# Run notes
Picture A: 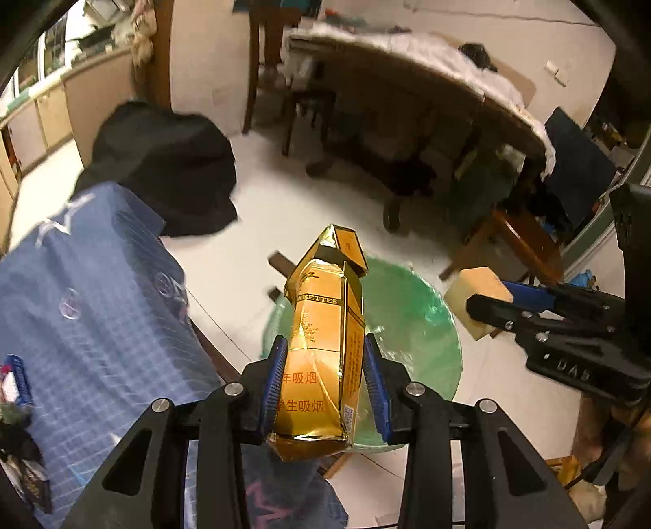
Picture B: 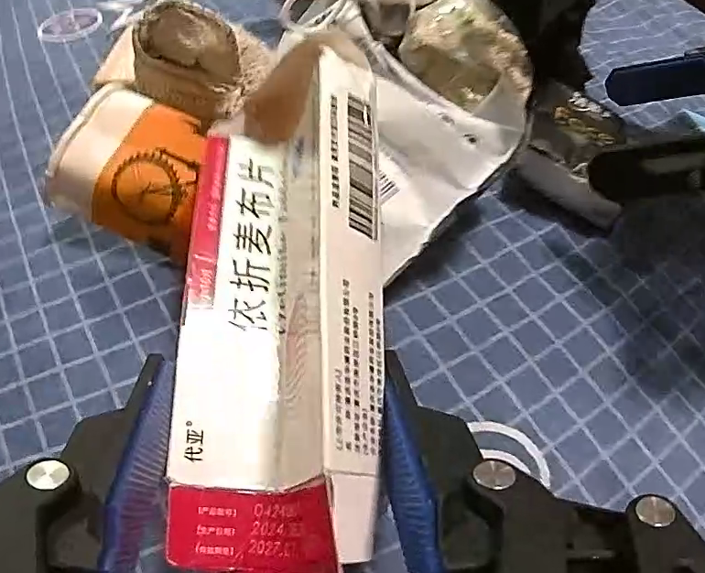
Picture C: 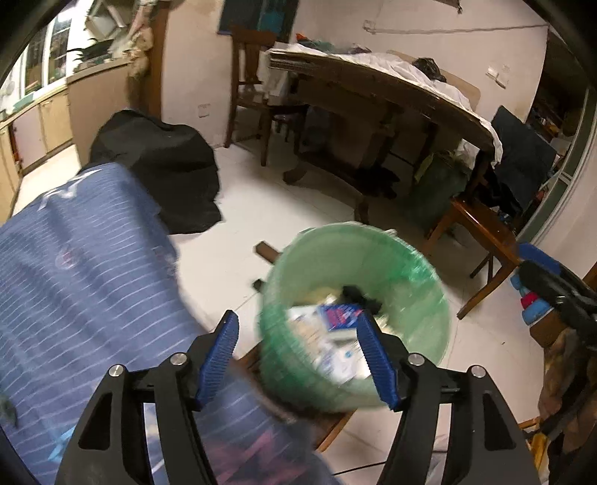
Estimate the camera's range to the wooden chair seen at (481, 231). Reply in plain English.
63.7 cm or so.

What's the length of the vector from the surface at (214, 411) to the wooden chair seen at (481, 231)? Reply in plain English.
Just about 91.6 cm.

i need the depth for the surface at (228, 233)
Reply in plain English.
About 93.1 cm.

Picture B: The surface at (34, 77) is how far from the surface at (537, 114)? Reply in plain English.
I get 23.6 cm.

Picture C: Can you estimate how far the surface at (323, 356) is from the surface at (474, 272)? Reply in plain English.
approx 126.3 cm

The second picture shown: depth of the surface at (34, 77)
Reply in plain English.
The camera is 23.3 cm from the surface at (34, 77).

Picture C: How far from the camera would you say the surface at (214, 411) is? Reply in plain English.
About 12.0 cm.

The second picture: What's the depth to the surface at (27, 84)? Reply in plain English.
Somewhere near 22.9 cm.

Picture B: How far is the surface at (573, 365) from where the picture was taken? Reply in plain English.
About 16.3 cm.

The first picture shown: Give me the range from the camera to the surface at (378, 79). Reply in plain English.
It's 56.5 cm away.

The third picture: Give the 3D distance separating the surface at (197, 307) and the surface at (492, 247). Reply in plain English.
roughly 107.3 cm

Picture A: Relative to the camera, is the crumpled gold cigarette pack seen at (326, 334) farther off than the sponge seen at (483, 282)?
no

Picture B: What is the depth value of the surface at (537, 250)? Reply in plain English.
19.0 cm or so.

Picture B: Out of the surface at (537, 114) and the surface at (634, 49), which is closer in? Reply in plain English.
The surface at (537, 114).

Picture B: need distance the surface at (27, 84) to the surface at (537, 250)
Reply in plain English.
Looks like 24.3 cm.

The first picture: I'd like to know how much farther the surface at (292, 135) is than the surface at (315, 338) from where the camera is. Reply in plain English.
Just about 135.5 cm.

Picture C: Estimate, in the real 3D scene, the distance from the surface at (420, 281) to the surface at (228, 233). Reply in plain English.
I get 79.9 cm.

